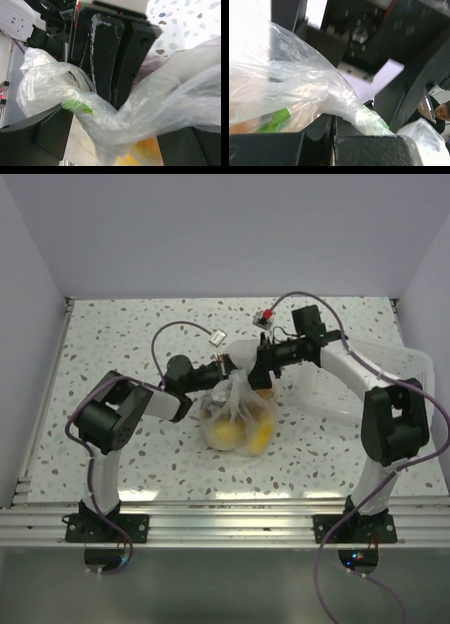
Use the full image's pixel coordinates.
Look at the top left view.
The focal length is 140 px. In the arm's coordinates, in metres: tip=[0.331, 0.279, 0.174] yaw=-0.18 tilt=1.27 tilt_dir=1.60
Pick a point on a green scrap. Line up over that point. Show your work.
Green scrap: at (77, 105)
Spot straight below the gripper: (155, 114)
Error right in the image ≈ -0.003 m
Error up in the image ≈ -0.012 m (as if seen from straight overhead; perspective puts the point's pixel above the landing spot)
Image right, in the arm's axes = (cos(yaw), sin(yaw)) = (cos(-0.18), sin(-0.18)) = (0.984, -0.179)
Image up, in the arm's axes = (-sin(yaw), cos(yaw)) = (0.179, 0.984)
Move = error right × image right + error up × image up = -0.003 × (0.984, -0.179) + (-0.012) × (0.179, 0.984) = (-0.005, -0.011) m
Target = tip + move = (0.331, 0.279) + (-0.005, -0.011) = (0.326, 0.268) m
Distance to move = √((-0.005)² + (-0.011)²) = 0.012 m
Already lined up (within 0.02 m)? 0.012 < 0.02, so yes
